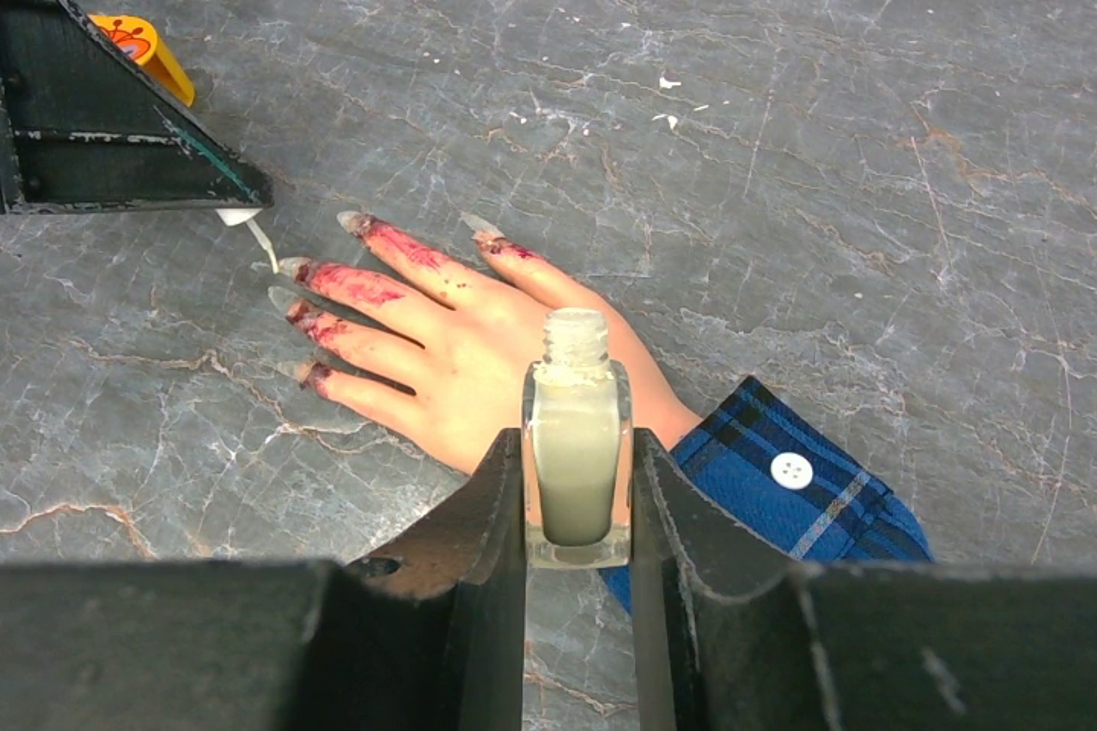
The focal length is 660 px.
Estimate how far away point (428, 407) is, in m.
0.230
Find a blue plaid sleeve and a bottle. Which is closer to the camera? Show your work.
Blue plaid sleeve: at (832, 521), depth ≈ 19.0 cm
Bottle: at (576, 402), depth ≈ 12.5 cm
Compare the depths: 12.5 < 19.0
Answer: bottle
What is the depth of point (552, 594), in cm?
23.2
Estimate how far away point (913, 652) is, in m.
0.037
